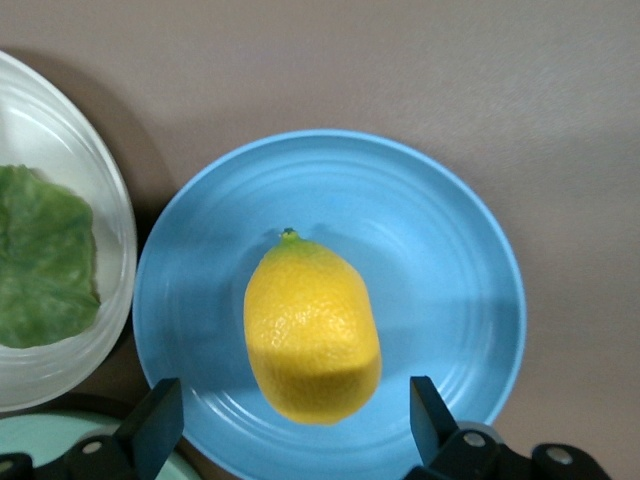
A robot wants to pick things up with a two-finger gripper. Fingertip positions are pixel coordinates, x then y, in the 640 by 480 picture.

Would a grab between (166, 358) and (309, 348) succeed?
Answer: No

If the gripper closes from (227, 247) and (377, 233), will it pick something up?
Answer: No

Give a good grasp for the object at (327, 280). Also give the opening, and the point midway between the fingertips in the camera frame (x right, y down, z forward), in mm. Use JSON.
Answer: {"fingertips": [[229, 326], [398, 309]], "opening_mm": 79, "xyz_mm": [-5, 35, 178]}

